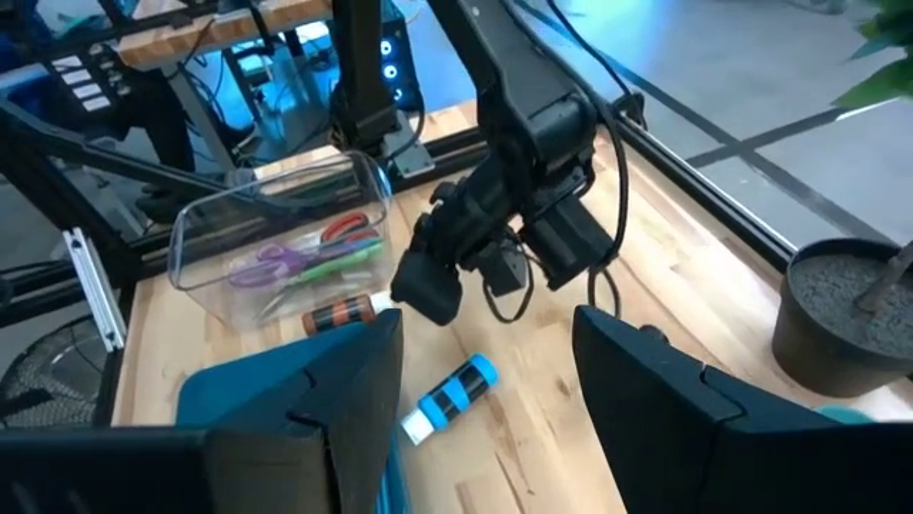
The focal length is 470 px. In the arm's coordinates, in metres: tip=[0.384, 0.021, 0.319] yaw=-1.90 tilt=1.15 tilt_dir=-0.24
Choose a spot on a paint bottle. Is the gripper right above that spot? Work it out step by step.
Paint bottle: pixel (448, 400)
Going straight down, the gripper lands: below the image
Offset right in the image ~ -0.074 m
Offset up in the image ~ 0.140 m
Image right, in the arm's axes = (cos(yaw), sin(yaw)) = (cos(-1.90), sin(-1.90)) = (-0.323, -0.946)
Image up, in the arm's axes = (-sin(yaw), cos(yaw)) = (0.946, -0.323)
Move = offset right * image right + offset up * image up = -0.074 * (-0.323, -0.946) + 0.140 * (0.946, -0.323) = (0.156, 0.025) m
New position = tip + move = (0.384, 0.021) + (0.156, 0.025) = (0.540, 0.046) m
Length of the move = sqrt(0.156**2 + 0.025**2) = 0.158 m
Lined up (within 0.02 m)? 0.158 >= 0.02, so no
